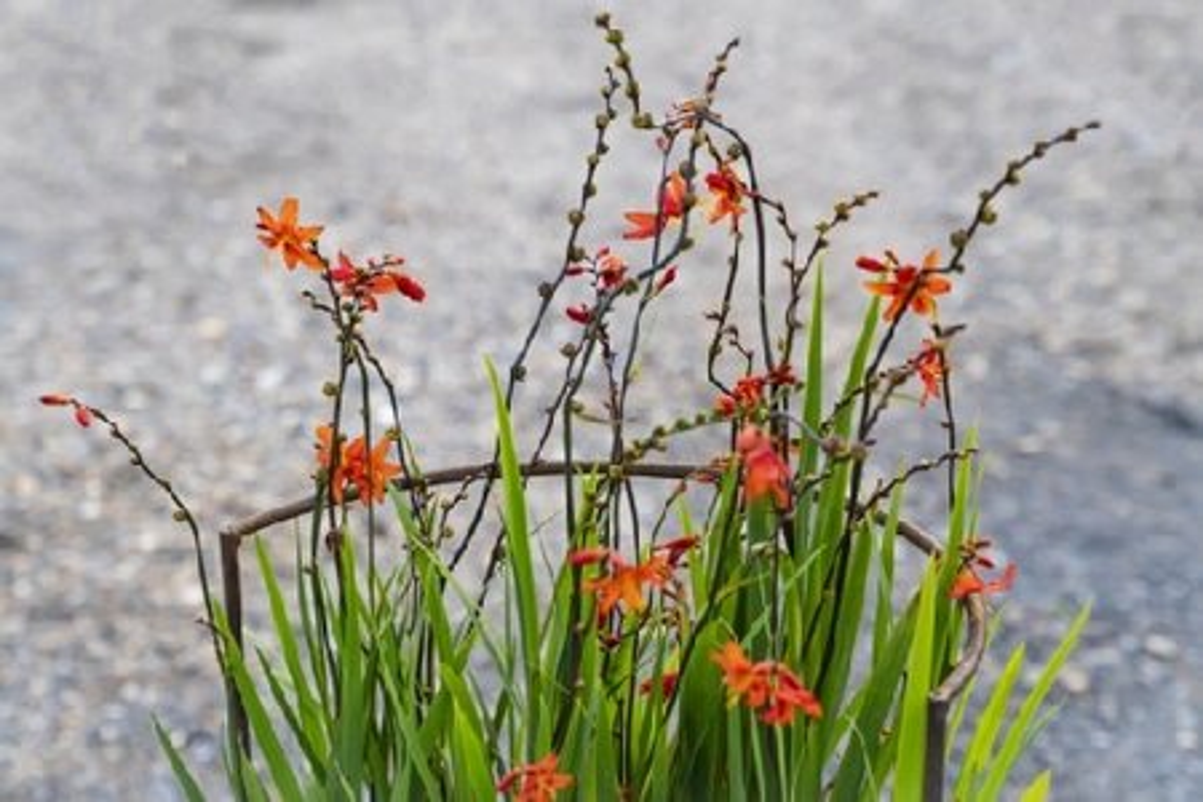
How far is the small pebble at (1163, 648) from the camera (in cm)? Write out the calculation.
Edge pixels: (1143, 646), (1179, 646)
Physical span ≈ 2.5 cm
Span in the image = 1179 − 1143 = 36 px
Focal length ≈ 4630 px
Depth = focal length × physical span / span in the image = 4630 × 2.5 / 36 = 321.5 cm
